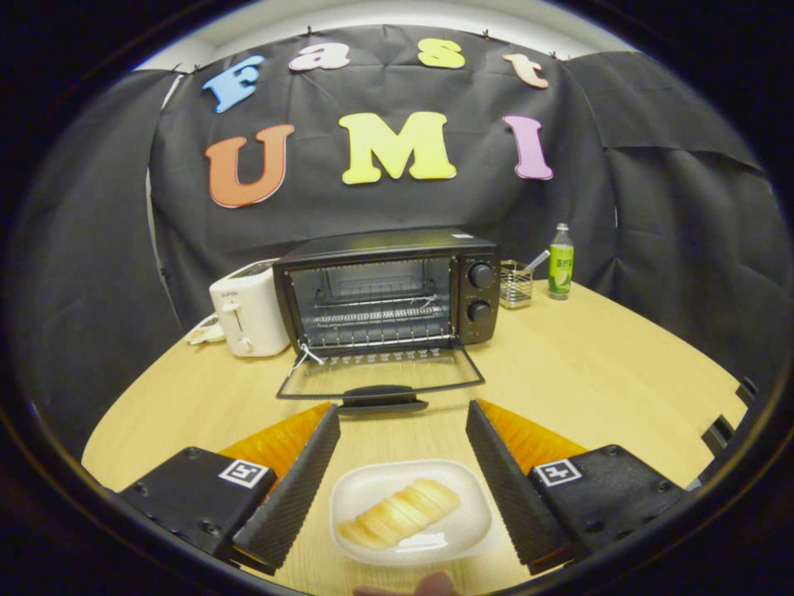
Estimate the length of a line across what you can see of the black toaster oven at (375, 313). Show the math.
True size: about 31.9 cm
Opposite edges: (282, 317), (497, 308)
Size in the image = sqrt((497 - 282)^2 + (317 - 308)^2) = 215 px
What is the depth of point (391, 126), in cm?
66.3
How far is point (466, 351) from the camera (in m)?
0.406
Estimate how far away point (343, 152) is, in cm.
66.6
